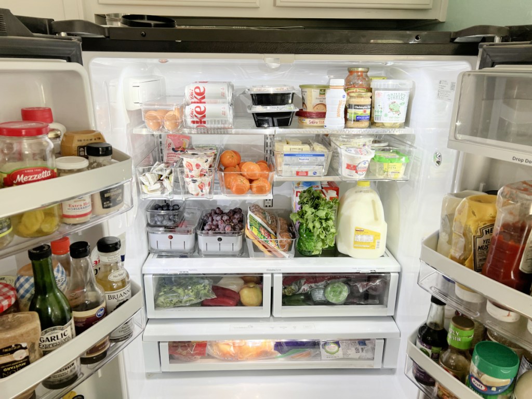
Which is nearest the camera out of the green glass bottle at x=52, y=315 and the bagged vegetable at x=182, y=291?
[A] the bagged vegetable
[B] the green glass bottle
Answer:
B
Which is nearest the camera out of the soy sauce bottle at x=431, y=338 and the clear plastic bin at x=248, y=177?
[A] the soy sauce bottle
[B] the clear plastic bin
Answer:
A
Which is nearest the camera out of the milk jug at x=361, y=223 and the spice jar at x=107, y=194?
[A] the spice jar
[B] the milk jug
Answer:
A
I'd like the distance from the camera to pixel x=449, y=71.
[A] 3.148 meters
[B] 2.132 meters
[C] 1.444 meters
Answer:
C
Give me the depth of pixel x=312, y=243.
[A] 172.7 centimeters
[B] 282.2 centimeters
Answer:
A
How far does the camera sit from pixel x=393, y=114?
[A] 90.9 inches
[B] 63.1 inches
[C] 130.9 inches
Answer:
B
